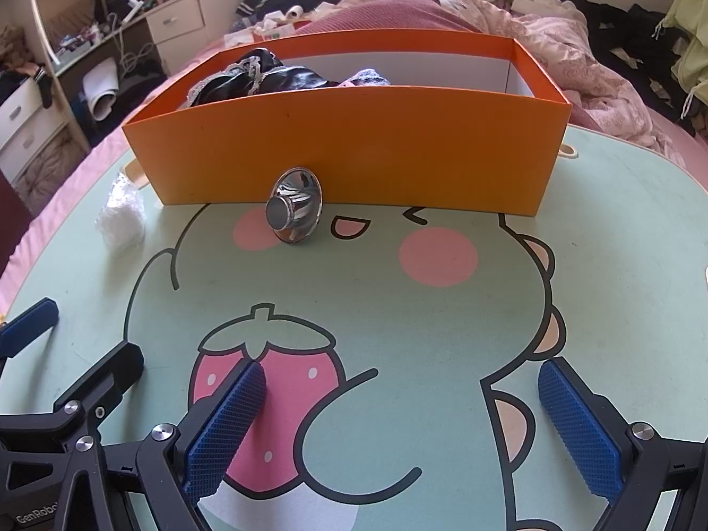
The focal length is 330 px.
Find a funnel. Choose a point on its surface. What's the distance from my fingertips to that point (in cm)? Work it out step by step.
Where the fingertips would meet: pixel (405, 359), depth ≈ 12.9 cm
Funnel: pixel (294, 212), depth ≈ 15.1 cm
Ahead = object depth − fingertip depth = 15.1 − 12.9 = 2.2 cm
Right of the fingertips ≈ -5.3 cm
Down from the fingertips ≈ -6.4 cm
Distance = √(ahead² + right² + down²) = √(2.2² + (-5.3)² + (-6.4)²) = 8.6 cm
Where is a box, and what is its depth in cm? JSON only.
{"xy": [347, 152], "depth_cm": 15.6}
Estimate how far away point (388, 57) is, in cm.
21.7
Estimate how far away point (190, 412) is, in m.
0.074
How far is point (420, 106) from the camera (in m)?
0.131
